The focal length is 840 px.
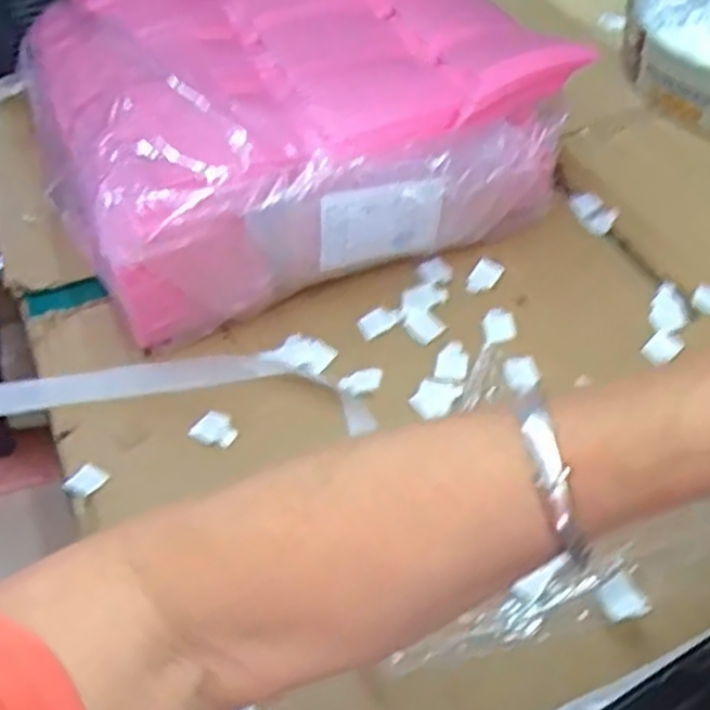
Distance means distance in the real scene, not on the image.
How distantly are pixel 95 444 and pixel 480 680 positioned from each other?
261 millimetres

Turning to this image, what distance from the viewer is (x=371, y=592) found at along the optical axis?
0.251 meters

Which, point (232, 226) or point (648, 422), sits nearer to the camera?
point (648, 422)

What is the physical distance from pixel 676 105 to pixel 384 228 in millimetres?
309

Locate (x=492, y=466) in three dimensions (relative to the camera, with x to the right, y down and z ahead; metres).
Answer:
(0.040, 0.032, 0.243)

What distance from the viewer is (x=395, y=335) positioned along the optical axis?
554mm

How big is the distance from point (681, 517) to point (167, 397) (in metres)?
0.303

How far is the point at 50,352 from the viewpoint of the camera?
57.7 cm

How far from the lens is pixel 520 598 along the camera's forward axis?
1.355 ft

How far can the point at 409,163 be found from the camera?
0.506 metres

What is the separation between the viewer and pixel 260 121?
540mm

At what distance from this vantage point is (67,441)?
519 millimetres

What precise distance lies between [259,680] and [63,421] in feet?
1.008

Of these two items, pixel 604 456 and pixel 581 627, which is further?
pixel 581 627

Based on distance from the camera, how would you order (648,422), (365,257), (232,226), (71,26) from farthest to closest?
(71,26)
(365,257)
(232,226)
(648,422)

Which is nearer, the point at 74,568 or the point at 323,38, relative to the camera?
the point at 74,568

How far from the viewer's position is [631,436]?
0.768 feet

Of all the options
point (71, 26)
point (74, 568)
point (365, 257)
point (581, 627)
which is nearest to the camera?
point (74, 568)

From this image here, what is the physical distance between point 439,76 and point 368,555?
15.92 inches

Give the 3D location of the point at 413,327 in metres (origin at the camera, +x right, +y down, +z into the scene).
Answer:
(0.039, -0.018, 0.554)

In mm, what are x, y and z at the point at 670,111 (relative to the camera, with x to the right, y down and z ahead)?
(263, -204, 683)

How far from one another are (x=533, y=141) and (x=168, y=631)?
0.406m

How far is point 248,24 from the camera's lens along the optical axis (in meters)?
0.630
